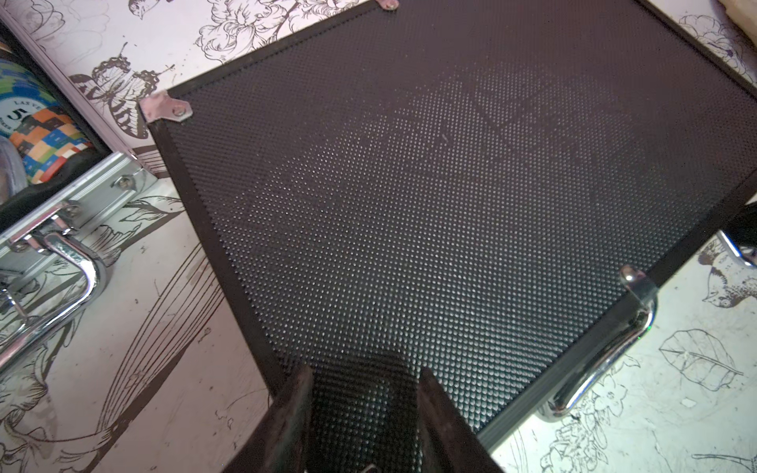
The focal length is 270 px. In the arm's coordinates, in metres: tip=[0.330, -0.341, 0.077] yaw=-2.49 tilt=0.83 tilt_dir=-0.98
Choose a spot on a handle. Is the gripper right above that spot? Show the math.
Handle: pixel (53, 317)
Going straight down, the gripper lands at: (365, 380)
Gap right in the picture ≈ -0.174 m
Gap up in the picture ≈ 0.024 m
Picture right, in the arm's axes = (cos(yaw), sin(yaw)) = (cos(-2.49), sin(-2.49)) = (-0.795, -0.606)
Picture up, in the arm's axes = (-sin(yaw), cos(yaw)) = (0.606, -0.795)
Move = gap right × picture right + gap up × picture up = -0.174 × (-0.795, -0.606) + 0.024 × (0.606, -0.795) = (0.153, 0.086) m
Goal = tip + move = (0.330, -0.341) + (0.153, 0.086) = (0.483, -0.255) m
Length of the move = √(0.153² + 0.086²) = 0.176 m
Lined up (within 0.02 m)? 0.176 ≥ 0.02, so no
